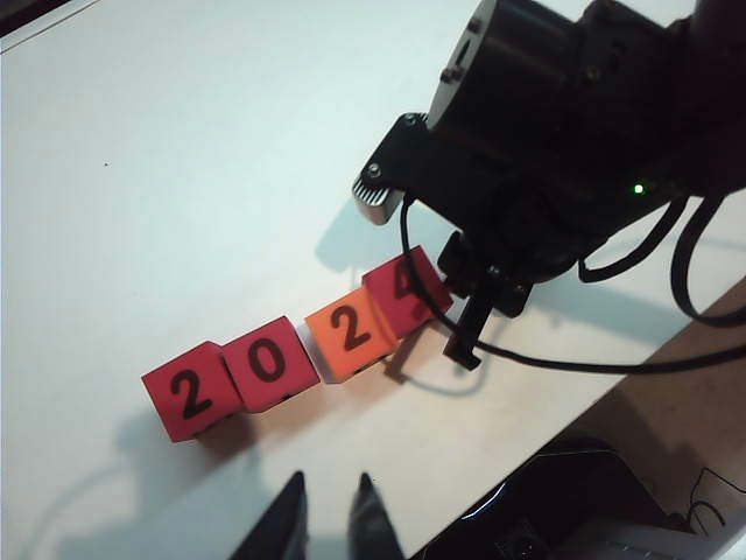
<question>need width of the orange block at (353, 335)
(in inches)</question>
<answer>2.0 inches</answer>
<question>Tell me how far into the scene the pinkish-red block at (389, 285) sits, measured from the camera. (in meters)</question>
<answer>0.386 meters</answer>
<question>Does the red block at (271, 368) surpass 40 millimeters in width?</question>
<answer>yes</answer>
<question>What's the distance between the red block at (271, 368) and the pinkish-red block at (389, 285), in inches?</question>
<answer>4.0 inches</answer>
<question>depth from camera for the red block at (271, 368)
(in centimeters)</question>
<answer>37.0 centimeters</answer>
